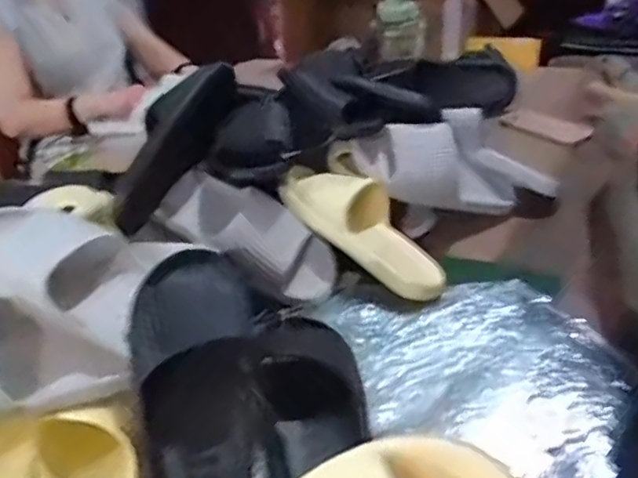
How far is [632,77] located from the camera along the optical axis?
1325 mm

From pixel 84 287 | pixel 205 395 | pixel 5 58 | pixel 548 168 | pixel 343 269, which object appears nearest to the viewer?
pixel 205 395

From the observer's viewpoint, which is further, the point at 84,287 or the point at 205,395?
the point at 84,287

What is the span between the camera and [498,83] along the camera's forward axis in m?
1.068

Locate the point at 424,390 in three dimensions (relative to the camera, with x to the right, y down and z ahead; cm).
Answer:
(10.5, 15.1, 61.6)

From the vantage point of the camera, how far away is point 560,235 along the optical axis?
34.50 inches

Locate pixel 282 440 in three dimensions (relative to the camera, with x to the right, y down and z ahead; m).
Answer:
(-0.032, 0.178, 0.547)

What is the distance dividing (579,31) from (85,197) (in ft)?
6.936

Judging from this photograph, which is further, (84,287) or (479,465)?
(84,287)

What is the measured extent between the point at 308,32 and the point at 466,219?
3.347 feet

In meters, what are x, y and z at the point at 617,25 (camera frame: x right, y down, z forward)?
(1.114, -0.799, 2.317)

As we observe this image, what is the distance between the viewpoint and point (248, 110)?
2.429 feet

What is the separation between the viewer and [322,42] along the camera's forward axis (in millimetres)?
1697

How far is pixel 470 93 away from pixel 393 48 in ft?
1.167

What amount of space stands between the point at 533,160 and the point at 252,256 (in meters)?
0.715

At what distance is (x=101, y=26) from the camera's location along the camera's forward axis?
1547 millimetres

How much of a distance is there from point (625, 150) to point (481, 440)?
75.5cm

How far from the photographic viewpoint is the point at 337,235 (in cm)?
75.5

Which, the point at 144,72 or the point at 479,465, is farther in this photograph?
the point at 144,72

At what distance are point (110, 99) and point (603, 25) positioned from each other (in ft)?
6.237

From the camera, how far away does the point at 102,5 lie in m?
1.528

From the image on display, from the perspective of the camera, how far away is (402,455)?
0.317m

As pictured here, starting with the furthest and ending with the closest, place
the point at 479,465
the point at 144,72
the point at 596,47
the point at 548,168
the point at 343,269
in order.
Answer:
the point at 596,47 > the point at 144,72 > the point at 548,168 > the point at 343,269 > the point at 479,465
